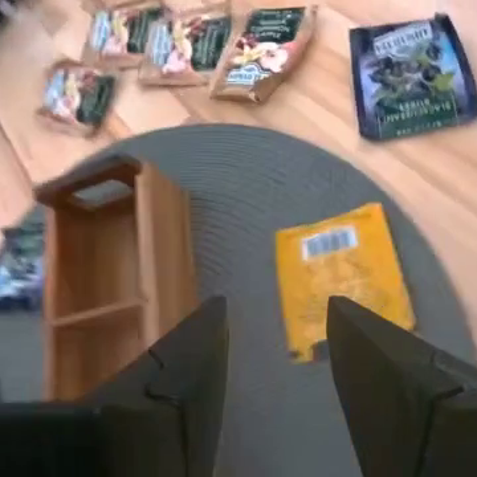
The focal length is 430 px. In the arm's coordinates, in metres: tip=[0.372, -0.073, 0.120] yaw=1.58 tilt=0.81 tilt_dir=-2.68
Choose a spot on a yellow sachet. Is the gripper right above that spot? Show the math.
Yellow sachet: at (337, 253)
Where the gripper would land: (365, 356)
Gap right in the picture ~ -0.009 m
Gap up in the picture ~ 0.052 m
Picture right, in the arm's axes = (cos(yaw), sin(yaw)) = (cos(1.58), sin(1.58)) = (-0.009, 1.000)
Picture up, in the arm's axes = (-sin(yaw), cos(yaw)) = (-1.000, -0.009)
Move = gap right * picture right + gap up * picture up = -0.009 * (-0.009, 1.000) + 0.052 * (-1.000, -0.009) = (-0.052, -0.009) m
New position = tip + move = (0.372, -0.073) + (-0.052, -0.009) = (0.320, -0.082) m
Distance to move = sqrt((-0.052)**2 + (-0.009)**2) = 0.053 m
Lined up (within 0.02 m)? 0.053 >= 0.02, so no
